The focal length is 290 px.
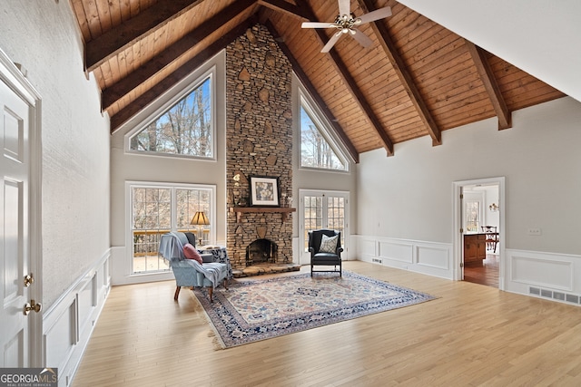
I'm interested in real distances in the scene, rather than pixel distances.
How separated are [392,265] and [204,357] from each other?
5.67m

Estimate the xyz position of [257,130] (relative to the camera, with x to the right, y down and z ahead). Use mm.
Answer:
(-810, -1553, 7012)

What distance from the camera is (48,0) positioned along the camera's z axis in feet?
6.82

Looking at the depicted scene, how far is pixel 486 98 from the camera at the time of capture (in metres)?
5.29

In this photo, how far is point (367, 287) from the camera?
5.37 meters

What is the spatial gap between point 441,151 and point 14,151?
22.7 ft

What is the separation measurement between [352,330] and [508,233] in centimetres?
375

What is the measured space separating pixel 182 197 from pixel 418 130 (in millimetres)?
5595

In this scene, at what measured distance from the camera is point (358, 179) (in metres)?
8.59

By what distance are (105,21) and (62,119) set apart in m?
1.68

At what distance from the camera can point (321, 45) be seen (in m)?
6.42

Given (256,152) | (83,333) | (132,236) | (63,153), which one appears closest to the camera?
(63,153)

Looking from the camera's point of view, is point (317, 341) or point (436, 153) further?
point (436, 153)

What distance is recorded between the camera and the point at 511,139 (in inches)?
206

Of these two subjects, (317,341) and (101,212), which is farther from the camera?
(101,212)

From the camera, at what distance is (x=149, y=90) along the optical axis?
5.87 metres

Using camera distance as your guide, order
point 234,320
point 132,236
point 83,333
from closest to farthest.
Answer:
point 83,333 → point 234,320 → point 132,236

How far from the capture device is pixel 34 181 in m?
1.76

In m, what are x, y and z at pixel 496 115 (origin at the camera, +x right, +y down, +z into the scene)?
(3.88, -1.48, 5.42)

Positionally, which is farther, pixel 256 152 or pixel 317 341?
pixel 256 152

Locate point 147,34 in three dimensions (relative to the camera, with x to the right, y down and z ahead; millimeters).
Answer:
(-1830, -2034, 3674)

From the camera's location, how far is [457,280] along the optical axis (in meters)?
5.98

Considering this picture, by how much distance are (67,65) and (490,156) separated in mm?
6569
